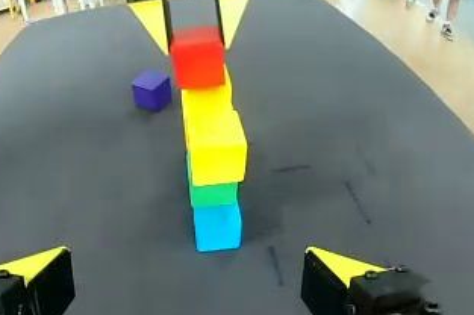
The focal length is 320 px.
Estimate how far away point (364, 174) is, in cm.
25.9
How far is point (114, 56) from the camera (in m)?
0.455
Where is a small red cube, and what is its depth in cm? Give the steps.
Position in the image: (197, 59)
Opposite edges: (195, 28), (203, 90)
Apparent size = √((203 - 195)² + (90 - 28)²) = 63 px
True size ≈ 3.9 cm
Distance from the camera = focal length · true size / apparent size = 320 · 3.9 / 63 = 19.8 cm
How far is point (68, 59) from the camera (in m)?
0.460
